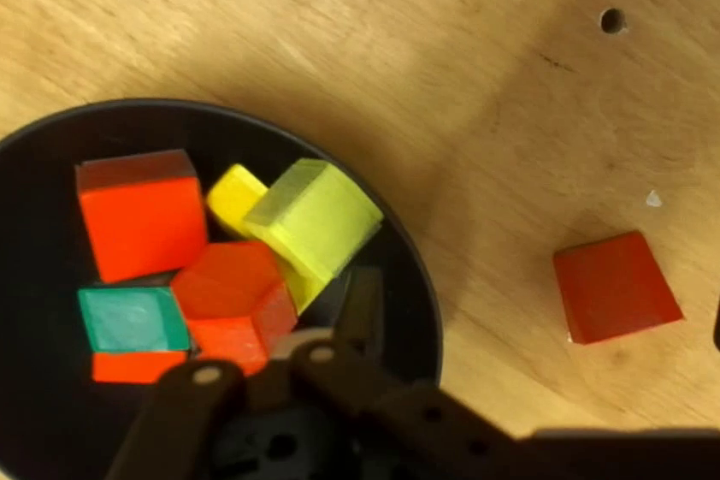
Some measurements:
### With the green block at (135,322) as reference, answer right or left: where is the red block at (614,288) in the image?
right

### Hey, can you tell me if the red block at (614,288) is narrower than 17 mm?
no

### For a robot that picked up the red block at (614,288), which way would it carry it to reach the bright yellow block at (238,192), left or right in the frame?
left

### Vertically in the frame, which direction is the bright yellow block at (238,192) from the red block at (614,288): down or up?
up

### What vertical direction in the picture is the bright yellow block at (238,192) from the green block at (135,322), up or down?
up

